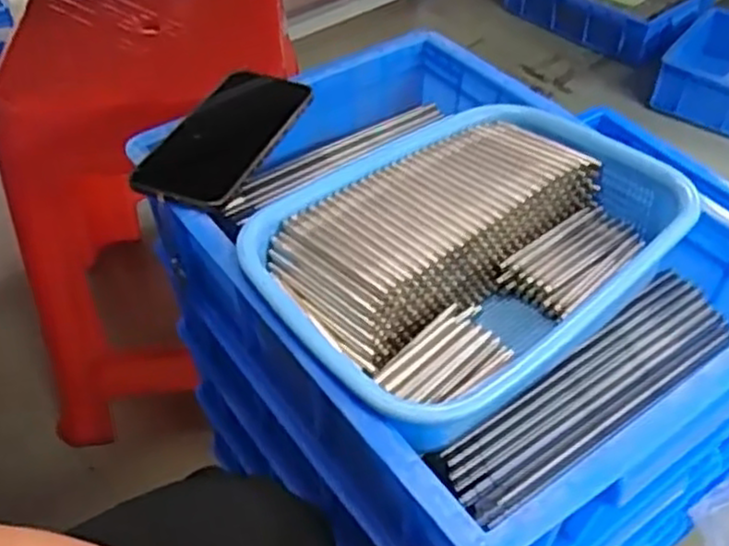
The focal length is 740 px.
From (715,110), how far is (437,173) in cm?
112.0

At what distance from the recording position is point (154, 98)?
2.191ft

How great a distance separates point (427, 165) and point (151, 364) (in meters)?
0.477

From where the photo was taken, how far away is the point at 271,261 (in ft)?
1.590

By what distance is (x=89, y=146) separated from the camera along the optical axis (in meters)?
0.698

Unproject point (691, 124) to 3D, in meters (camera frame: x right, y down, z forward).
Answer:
(0.653, -0.296, 1.468)

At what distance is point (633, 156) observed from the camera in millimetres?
525

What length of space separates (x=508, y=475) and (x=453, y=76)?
1.202ft

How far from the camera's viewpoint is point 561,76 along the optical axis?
5.353 ft

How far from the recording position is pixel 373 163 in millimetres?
537

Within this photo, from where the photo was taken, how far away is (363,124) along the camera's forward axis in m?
0.684

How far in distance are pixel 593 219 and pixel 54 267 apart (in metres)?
0.573

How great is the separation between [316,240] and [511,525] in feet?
0.706

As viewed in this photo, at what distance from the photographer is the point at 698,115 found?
4.776ft

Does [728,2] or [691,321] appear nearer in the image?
[691,321]

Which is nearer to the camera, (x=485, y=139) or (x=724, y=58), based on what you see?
(x=485, y=139)

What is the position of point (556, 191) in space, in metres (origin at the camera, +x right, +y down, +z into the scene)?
(0.141, -0.060, 0.538)

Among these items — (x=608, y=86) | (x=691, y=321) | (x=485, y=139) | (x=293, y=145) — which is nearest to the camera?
(x=691, y=321)

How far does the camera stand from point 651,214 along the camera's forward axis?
52.0 cm

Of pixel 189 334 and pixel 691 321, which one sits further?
pixel 189 334

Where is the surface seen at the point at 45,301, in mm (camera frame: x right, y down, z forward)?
(-360, 32, 830)

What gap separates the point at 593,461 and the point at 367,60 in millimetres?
407

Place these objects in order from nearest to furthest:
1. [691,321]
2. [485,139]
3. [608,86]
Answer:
1. [691,321]
2. [485,139]
3. [608,86]
